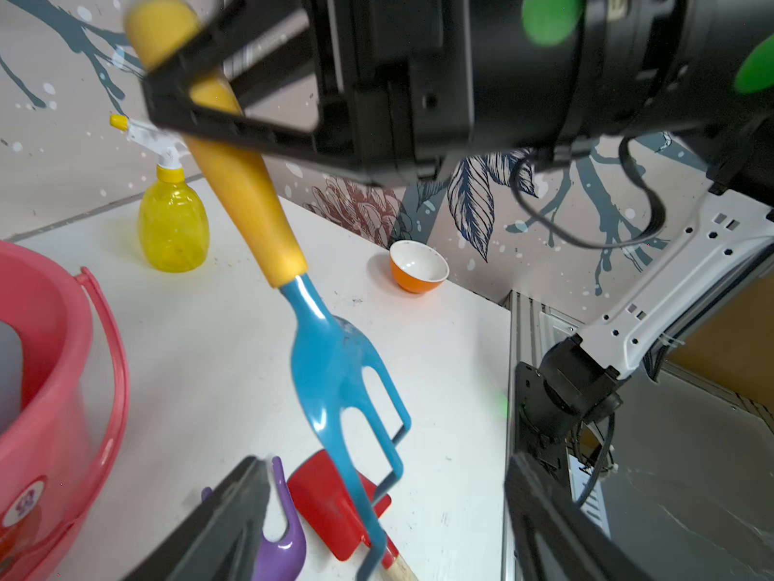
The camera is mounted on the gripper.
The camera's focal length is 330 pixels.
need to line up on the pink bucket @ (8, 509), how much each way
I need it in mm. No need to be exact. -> left: 197mm, down: 87mm
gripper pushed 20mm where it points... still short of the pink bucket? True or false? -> true
